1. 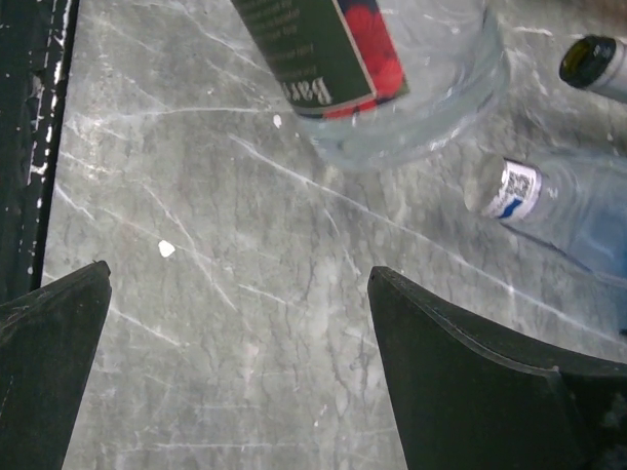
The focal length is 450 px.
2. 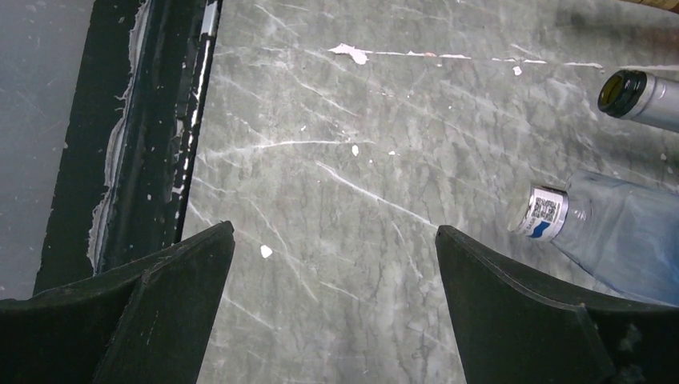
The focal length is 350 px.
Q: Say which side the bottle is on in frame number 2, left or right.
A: right
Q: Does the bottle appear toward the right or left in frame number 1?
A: right
